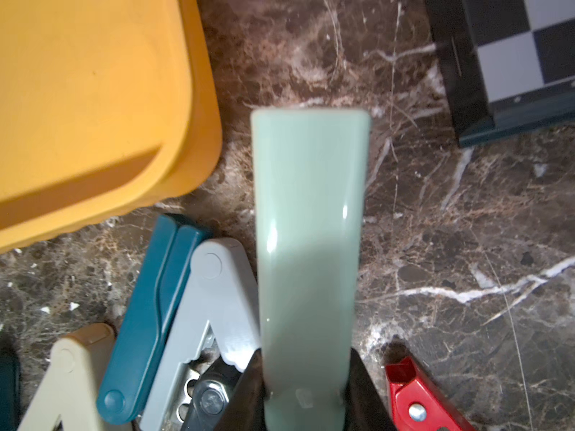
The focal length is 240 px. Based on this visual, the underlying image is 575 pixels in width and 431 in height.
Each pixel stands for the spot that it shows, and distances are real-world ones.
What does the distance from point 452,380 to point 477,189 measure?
123 millimetres

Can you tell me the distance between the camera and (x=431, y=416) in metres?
0.14

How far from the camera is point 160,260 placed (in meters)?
0.17

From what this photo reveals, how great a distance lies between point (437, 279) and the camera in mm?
161

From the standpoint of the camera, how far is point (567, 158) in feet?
0.48

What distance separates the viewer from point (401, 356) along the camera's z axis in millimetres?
164

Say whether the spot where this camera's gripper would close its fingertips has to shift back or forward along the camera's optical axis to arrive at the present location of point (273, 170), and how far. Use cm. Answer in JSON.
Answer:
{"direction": "back", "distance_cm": 3.4}

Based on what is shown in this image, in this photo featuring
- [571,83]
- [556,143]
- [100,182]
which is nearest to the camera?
[571,83]

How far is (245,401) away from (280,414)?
1.5 centimetres

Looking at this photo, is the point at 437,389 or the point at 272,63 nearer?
the point at 437,389

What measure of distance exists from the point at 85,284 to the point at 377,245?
24.0 centimetres

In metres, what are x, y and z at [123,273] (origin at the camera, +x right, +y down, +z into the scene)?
(-0.135, 0.044, 0.207)

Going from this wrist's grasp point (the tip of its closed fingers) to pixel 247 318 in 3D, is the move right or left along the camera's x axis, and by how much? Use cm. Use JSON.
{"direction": "left", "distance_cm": 3.3}

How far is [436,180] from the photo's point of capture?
0.533ft

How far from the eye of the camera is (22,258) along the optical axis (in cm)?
22.4

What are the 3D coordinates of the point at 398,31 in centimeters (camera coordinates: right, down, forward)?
(7.9, -12.2, 17.0)

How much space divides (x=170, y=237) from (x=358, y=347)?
151 millimetres

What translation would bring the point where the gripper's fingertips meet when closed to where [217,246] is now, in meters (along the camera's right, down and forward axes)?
(-0.053, -0.033, 0.074)

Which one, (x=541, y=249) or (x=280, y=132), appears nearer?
(x=280, y=132)

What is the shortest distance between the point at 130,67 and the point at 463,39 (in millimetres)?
235

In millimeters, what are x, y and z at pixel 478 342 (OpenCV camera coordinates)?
(130, 81, 155)

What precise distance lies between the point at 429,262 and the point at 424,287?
1.6 centimetres

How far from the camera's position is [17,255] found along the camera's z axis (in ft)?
0.74

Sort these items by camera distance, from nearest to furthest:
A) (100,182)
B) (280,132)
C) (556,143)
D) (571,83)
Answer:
(280,132), (571,83), (556,143), (100,182)

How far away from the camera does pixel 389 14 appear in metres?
0.17

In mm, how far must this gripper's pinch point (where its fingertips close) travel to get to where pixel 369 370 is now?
104

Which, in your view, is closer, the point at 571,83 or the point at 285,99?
the point at 571,83
